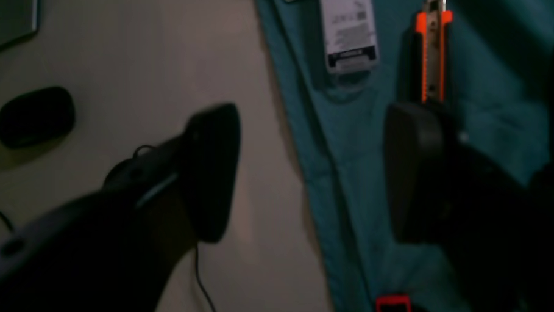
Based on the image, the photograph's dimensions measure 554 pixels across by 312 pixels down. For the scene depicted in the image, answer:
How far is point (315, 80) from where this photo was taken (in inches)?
12.64

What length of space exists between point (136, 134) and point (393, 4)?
32.0 centimetres

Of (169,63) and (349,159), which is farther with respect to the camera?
(169,63)

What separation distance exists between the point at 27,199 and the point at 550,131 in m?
0.609

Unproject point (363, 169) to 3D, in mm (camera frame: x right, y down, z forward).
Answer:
(80, 12, 298)

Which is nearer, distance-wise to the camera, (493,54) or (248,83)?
(493,54)

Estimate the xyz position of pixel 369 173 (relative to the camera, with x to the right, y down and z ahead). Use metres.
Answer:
(0.085, 0.016, 0.296)

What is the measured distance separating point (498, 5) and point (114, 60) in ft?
1.406

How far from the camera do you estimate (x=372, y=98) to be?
11.76 inches

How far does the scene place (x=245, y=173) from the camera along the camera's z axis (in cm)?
34.9

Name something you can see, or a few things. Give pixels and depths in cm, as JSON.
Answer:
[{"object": "orange utility knife", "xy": [433, 50], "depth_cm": 27.1}]

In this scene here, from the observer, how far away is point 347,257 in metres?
0.298

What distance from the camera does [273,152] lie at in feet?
1.104

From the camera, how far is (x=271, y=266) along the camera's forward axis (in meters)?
0.330

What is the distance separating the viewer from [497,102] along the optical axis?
0.254m

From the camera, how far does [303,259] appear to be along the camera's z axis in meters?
0.317

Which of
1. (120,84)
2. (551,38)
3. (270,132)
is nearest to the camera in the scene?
(551,38)

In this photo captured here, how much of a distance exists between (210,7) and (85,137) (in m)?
0.229
